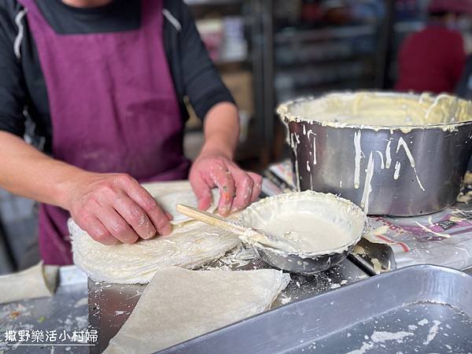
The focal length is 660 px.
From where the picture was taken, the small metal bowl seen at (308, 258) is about 776 mm away.
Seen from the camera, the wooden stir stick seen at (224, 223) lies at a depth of 811 mm.
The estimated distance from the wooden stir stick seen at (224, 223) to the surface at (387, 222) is 236 mm.
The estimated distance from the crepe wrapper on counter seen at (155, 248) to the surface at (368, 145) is 310 mm.
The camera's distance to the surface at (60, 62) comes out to 1112 mm.
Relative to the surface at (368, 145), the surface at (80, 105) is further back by 276 mm.
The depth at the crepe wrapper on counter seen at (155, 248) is 857 mm.
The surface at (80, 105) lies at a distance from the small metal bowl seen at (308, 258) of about 552 mm.
